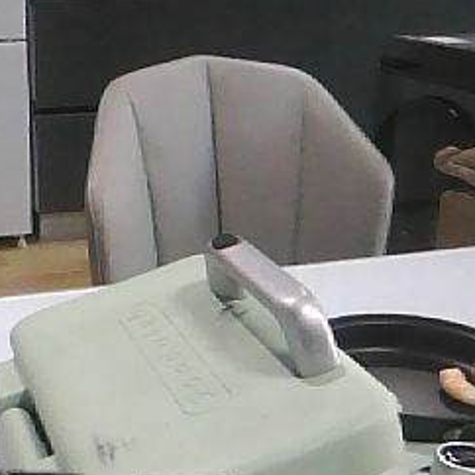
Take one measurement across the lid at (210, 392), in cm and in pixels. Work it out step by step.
Actual span ~ 16.8 cm
Endpoints: (42, 462), (332, 343)
Apparent span = sqrt((332 - 42)**2 + (462 - 343)**2) = 313 px
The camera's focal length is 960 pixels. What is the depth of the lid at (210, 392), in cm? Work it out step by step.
Depth = focal length * actual span / apparent span = 960 * 16.8 / 313 = 51.5 cm
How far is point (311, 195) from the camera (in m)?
1.51
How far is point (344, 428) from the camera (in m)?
0.46
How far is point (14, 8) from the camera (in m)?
3.24
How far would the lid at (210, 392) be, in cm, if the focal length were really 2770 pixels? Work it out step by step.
Depth = focal length * actual span / apparent span = 2770 * 16.8 / 313 = 148.7 cm
